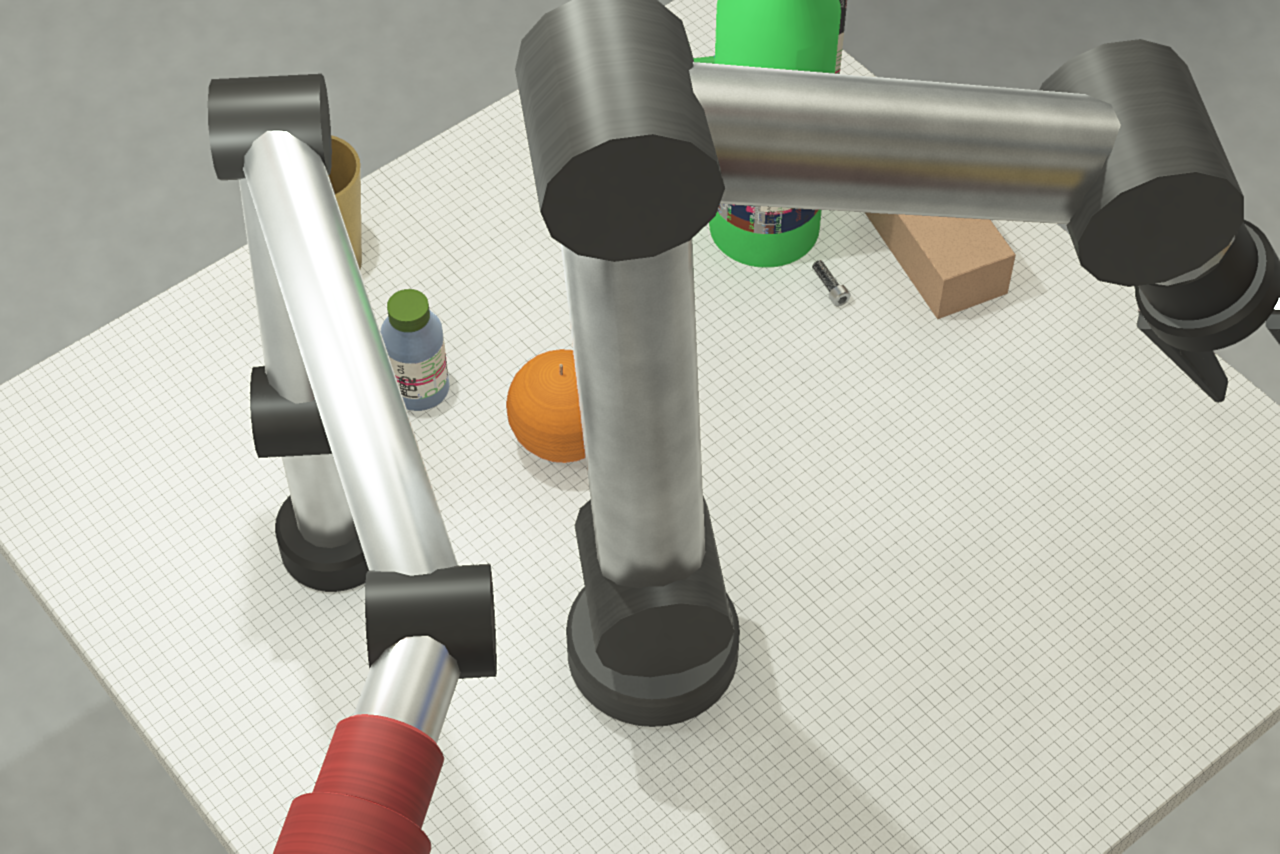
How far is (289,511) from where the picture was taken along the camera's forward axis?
60.23 inches

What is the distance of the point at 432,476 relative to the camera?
5.214ft

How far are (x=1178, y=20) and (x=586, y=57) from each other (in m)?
1.884

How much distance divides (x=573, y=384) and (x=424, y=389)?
0.415 feet

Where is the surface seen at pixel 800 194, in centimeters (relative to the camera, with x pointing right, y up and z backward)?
(8.0, 11.6, -109.1)

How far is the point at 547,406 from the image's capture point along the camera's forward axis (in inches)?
60.63

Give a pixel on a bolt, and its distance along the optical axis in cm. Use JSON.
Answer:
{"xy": [831, 284], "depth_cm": 168.0}

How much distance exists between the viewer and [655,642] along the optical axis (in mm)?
1393

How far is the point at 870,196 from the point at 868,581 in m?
0.491

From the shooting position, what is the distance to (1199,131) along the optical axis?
1.135 meters

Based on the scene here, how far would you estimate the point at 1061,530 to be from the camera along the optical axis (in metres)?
1.560

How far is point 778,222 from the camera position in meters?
1.662

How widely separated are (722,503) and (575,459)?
0.111 metres

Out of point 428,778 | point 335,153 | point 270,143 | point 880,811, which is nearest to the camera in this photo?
point 428,778

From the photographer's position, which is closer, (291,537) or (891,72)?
(291,537)

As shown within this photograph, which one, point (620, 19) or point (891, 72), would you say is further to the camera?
point (891, 72)

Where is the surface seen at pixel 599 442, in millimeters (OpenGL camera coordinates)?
(-23, -9, -1254)

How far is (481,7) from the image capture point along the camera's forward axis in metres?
2.777
